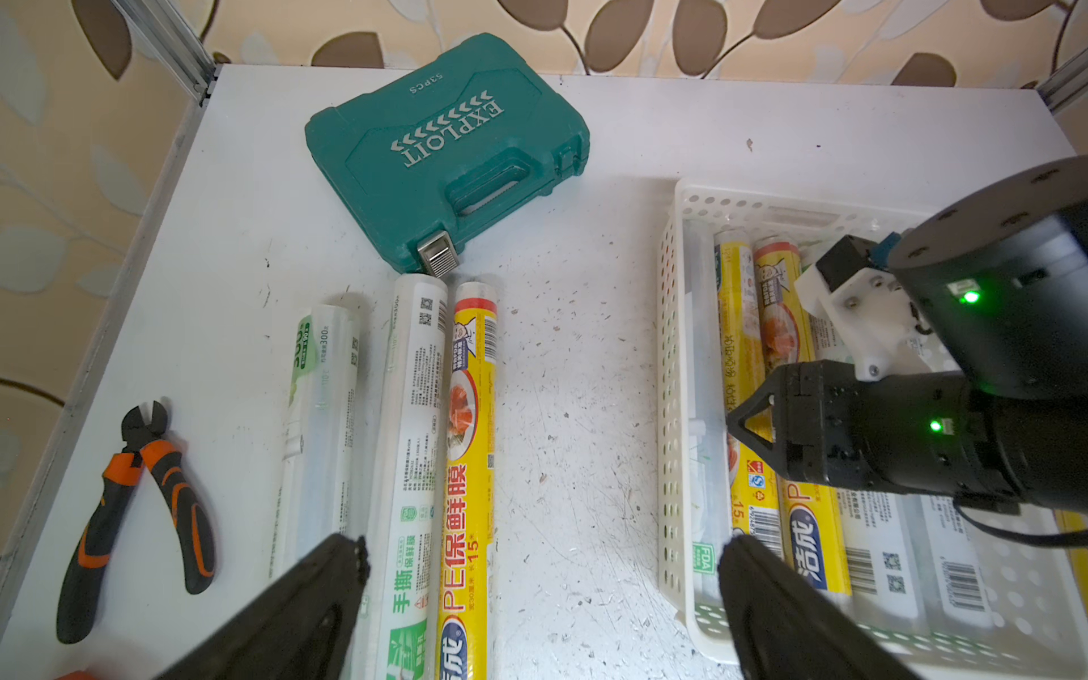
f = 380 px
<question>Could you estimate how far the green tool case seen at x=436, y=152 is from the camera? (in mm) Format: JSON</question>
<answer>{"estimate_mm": 375}</answer>
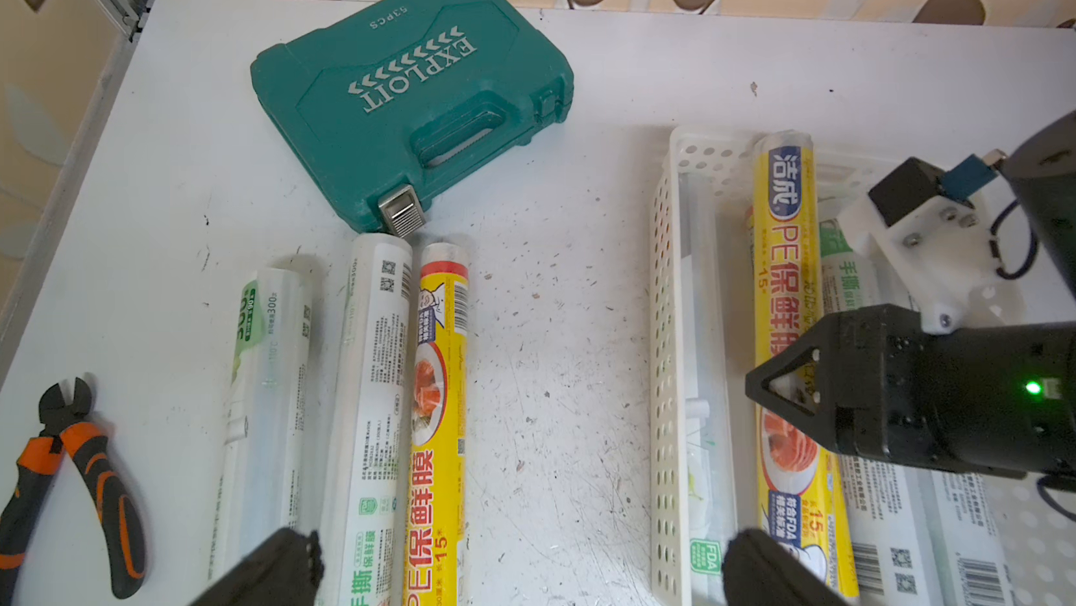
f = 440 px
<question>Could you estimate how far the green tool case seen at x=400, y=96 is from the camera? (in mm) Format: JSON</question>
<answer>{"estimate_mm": 379}</answer>
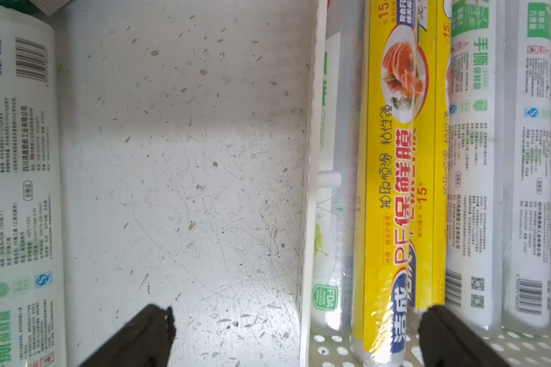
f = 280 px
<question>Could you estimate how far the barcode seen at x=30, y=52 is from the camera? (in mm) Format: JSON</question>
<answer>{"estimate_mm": 208}</answer>
